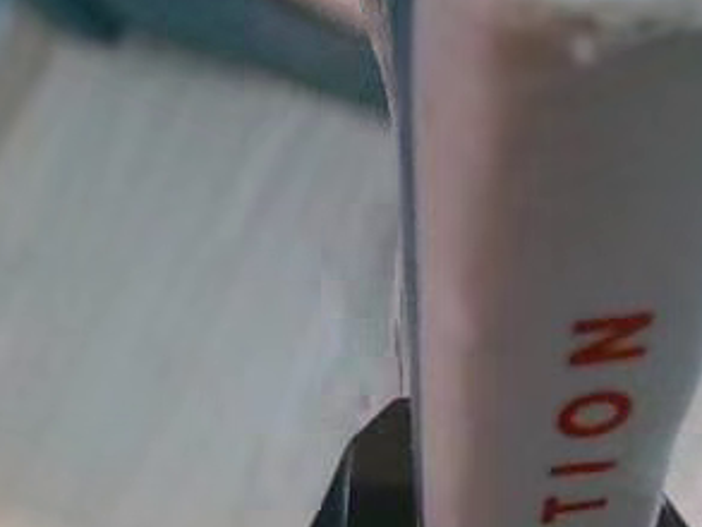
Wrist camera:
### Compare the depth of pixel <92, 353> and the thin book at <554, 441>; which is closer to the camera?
The thin book at <554, 441>

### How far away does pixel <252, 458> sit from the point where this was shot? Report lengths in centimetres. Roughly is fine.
78 centimetres

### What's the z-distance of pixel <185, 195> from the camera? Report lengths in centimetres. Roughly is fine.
86 centimetres

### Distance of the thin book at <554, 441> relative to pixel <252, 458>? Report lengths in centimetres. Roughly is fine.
75 centimetres

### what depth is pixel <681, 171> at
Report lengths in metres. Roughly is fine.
0.04 metres

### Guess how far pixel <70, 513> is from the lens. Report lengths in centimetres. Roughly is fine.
81 centimetres

